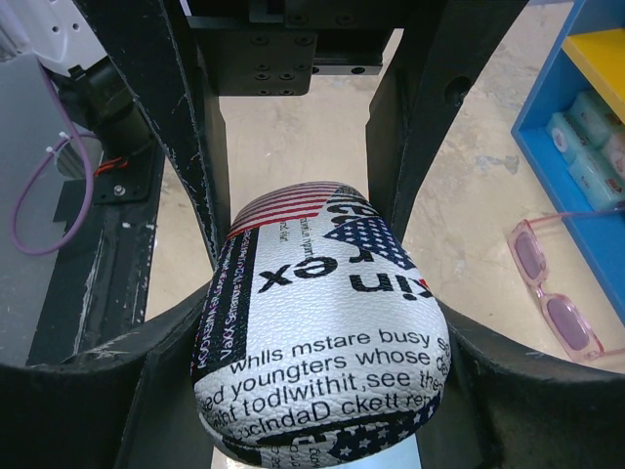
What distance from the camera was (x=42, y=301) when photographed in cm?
41.5

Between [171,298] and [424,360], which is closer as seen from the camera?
[424,360]

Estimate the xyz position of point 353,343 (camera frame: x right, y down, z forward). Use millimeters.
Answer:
(7, 21, 77)

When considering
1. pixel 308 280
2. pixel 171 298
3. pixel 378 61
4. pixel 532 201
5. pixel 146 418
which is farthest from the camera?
pixel 532 201

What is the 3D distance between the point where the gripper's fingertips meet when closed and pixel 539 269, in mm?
320

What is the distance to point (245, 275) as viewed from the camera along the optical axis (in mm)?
106

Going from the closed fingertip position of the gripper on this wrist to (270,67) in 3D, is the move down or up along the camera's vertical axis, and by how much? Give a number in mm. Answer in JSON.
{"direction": "up", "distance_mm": 84}

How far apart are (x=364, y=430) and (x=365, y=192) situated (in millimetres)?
421

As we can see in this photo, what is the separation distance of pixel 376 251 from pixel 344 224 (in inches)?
0.74

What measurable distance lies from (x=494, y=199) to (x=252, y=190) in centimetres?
29.9

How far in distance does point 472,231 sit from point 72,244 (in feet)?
1.54

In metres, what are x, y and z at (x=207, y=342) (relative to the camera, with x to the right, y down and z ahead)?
(-0.026, 0.023, 0.088)

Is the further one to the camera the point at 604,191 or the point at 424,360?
the point at 604,191

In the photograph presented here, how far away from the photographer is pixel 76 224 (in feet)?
1.45

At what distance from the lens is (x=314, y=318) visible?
8.3cm

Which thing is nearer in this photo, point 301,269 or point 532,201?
point 301,269

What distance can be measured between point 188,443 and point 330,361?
47 millimetres

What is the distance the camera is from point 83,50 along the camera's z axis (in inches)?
14.99

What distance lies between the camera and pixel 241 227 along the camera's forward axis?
139mm

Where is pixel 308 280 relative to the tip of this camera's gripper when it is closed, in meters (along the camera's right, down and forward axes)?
(-0.002, -0.008, -0.055)

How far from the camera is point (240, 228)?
0.454 ft

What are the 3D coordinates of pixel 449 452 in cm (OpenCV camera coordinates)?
(3.0, 4.9, 8.9)

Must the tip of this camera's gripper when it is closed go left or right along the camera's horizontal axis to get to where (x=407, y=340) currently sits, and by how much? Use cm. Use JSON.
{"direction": "right", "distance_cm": 1.9}

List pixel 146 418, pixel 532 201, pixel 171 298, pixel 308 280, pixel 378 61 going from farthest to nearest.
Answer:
pixel 532 201
pixel 171 298
pixel 378 61
pixel 308 280
pixel 146 418

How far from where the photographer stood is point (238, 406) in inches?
2.91

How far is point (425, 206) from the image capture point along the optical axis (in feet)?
1.52
